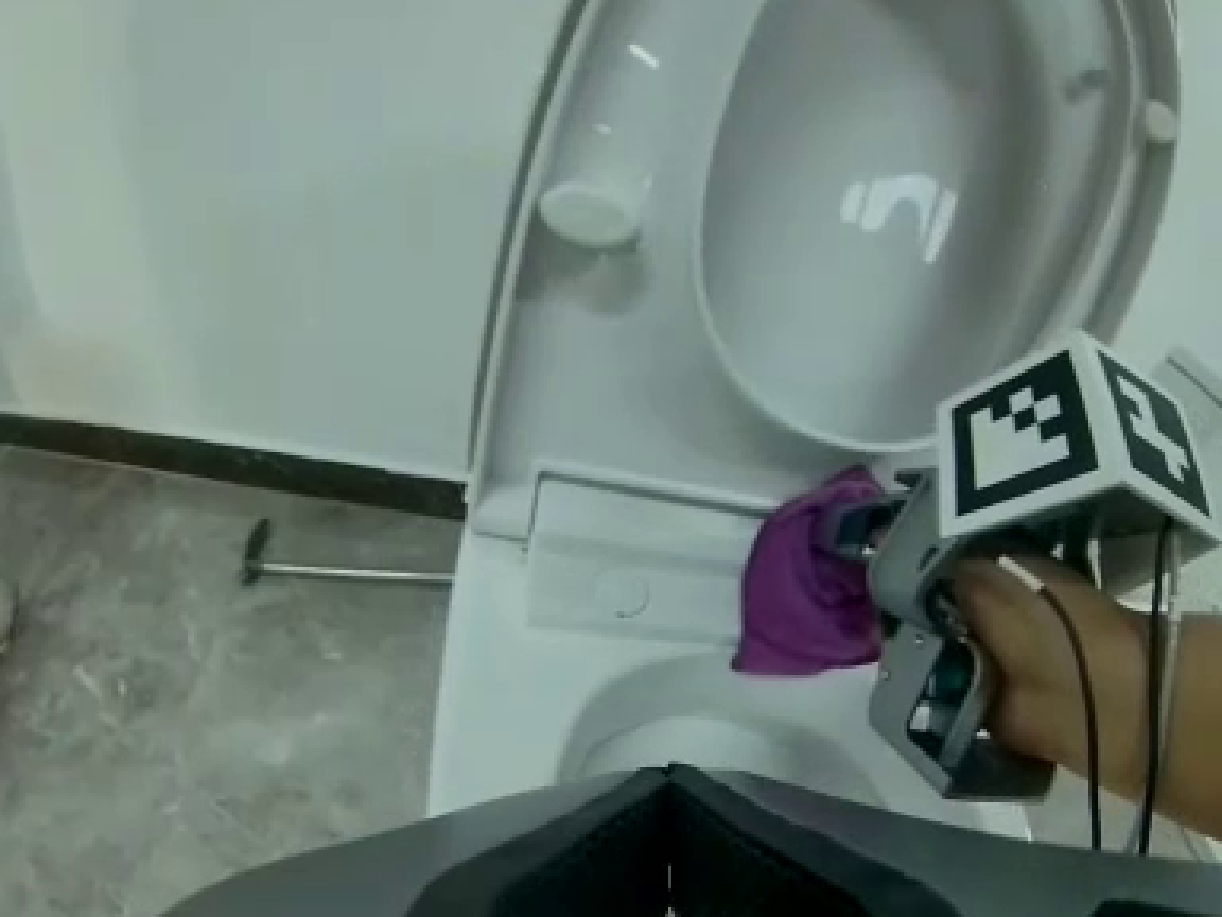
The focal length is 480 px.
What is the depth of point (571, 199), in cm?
18.0
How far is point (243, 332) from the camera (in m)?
0.563
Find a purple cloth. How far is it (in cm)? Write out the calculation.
Location: (809, 616)
Opposite edges: (806, 674), (809, 493)
Size in pixels = √((809 − 806)² + (674 − 493)²) = 181 px
Actual size ≈ 11.6 cm
Distance from the camera = focal length × actual size / size in pixels = 480 × 11.6 / 181 = 30.8 cm
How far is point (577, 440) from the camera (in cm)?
27.4
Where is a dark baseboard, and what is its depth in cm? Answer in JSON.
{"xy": [329, 479], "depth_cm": 76.2}
